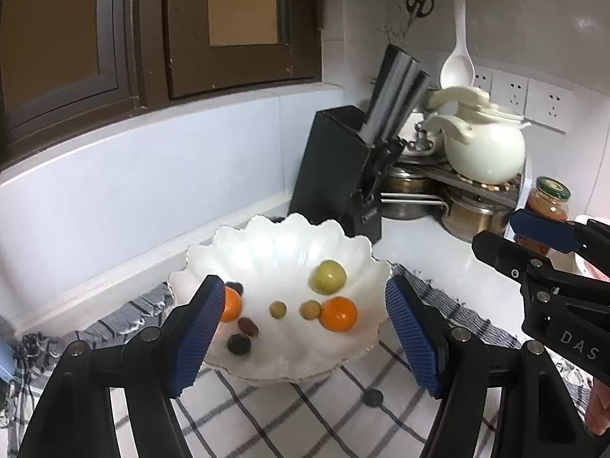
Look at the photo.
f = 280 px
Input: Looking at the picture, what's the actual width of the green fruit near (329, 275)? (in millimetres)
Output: roughly 43 millimetres
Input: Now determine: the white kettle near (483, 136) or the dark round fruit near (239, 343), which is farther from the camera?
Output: The white kettle, it's more distant.
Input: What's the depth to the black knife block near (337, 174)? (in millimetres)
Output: Close to 406 millimetres.
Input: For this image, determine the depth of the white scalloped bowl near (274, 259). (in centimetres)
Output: The white scalloped bowl near (274, 259) sits about 43.4 centimetres away.
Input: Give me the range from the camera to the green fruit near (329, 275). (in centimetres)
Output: About 36.0 centimetres from the camera.
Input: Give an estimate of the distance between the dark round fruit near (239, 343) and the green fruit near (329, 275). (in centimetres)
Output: Estimated: 14.6 centimetres.
